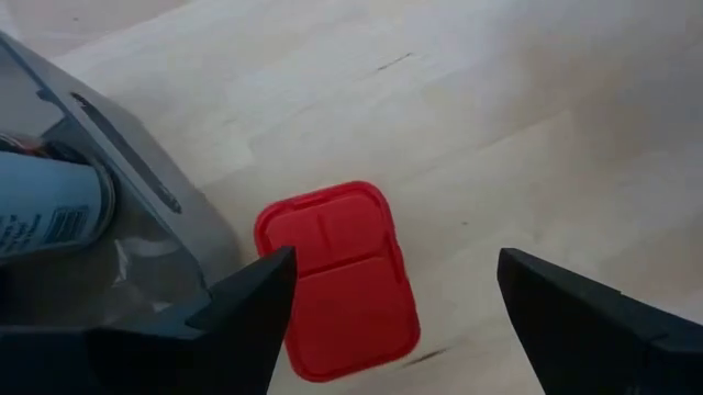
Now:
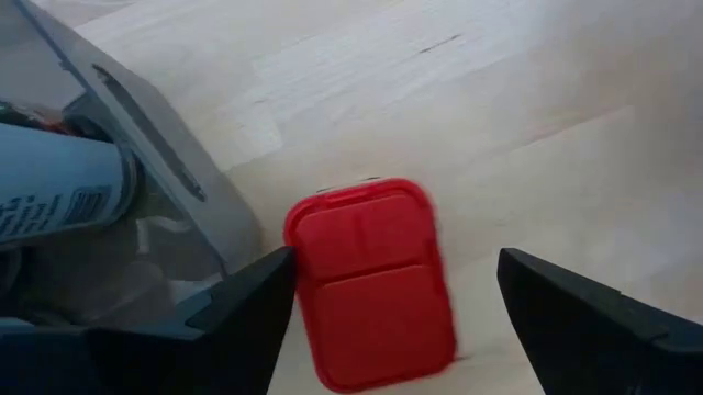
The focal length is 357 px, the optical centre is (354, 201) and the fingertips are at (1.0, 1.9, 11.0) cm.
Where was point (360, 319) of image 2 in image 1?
[326, 309]
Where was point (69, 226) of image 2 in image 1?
[50, 245]
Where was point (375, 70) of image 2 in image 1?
[337, 87]
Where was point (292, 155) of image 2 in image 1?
[262, 168]
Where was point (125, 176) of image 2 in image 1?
[103, 196]
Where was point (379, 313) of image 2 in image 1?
[343, 302]
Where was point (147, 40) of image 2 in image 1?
[123, 68]
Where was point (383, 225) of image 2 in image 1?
[344, 223]
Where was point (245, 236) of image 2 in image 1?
[221, 245]
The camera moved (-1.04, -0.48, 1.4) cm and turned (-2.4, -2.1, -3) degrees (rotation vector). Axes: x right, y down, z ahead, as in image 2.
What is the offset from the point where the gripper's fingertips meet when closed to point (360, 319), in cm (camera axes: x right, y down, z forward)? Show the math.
Match in image 1: (326, 309)
Lens distortion: small
Without the rotation = (326, 309) rotated by (2.4, 2.1, 3) degrees = (334, 291)
Disparity in y = 291 - 319 = -28 px
Pixels from centre = 291 - 201 = 90 px
Depth = (focal length × move down - pixels from centre × move ahead) / disparity = (357 × (-0.48) - 90 × 1.4) / (-28) = (-171.36 - 126) / (-28) = -297.36 / (-28) = 10.6 cm
Right of the camera = (x - centre x) × depth / focal length = (360 - 354) × 10.6 / 357 = 0.2 cm
Down from the camera = (y - centre y) × depth / focal length = (319 - 201) × 10.6 / 357 = 3.5 cm
From the fingertips = (right, down, depth) - fingertips = (0.2, 3.5, 10.6) - (1.0, 1.9, 11.0) = (-0.8, 1.6, -0.4) cm
Would closing now pinch that exact spot? maybe
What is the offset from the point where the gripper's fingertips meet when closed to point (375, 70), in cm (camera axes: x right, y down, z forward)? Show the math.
Match in image 1: (337, 87)
Lens distortion: small
Without the rotation = (337, 87) rotated by (2.4, 2.1, 3) degrees = (356, 70)
Disparity in x = 356 - 375 = -19 px
Pixels from centre = 356 - 354 = 2 px
Depth = (focal length × move right - pixels from centre × move ahead) / disparity = (357 × (-1.04) - 2 × 1.4) / (-19) = (-371.28 - 2.8) / (-19) = -374.08 / (-19) = 19.7 cm
Right of the camera = (x - centre x) × depth / focal length = (375 - 354) × 19.7 / 357 = 1.2 cm
Down from the camera = (y - centre y) × depth / focal length = (70 - 201) × 19.7 / 357 = -7.2 cm
From the fingertips = (right, down, depth) - fingertips = (1.2, -7.2, 19.7) - (1.0, 1.9, 11.0) = (0.2, -9.1, 8.7) cm
Would closing now pinch that exact spot? no
